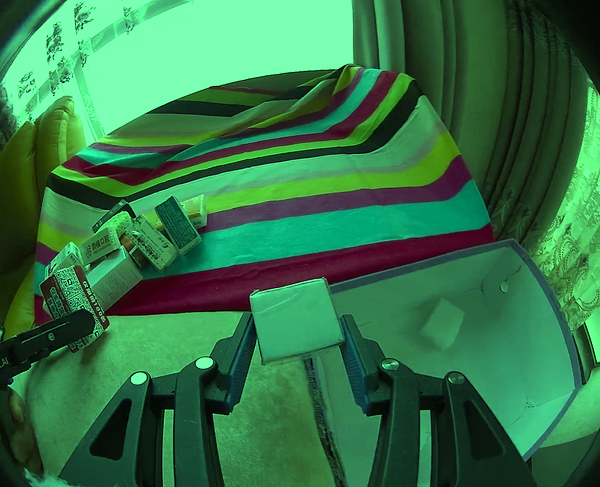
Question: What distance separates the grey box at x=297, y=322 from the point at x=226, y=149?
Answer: approximately 20.2 inches

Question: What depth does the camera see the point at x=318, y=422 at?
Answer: approximately 5.2 inches

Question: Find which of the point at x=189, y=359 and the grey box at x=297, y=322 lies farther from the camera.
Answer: the point at x=189, y=359

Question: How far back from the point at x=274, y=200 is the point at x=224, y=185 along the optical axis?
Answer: approximately 2.0 inches

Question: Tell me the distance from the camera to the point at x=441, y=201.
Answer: approximately 11.0 inches

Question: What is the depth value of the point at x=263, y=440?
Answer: approximately 3.7 inches

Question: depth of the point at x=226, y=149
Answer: approximately 19.4 inches

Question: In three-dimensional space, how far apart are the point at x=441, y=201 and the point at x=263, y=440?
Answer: approximately 13.6 inches

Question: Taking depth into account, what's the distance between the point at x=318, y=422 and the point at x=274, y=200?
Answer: approximately 10.6 inches

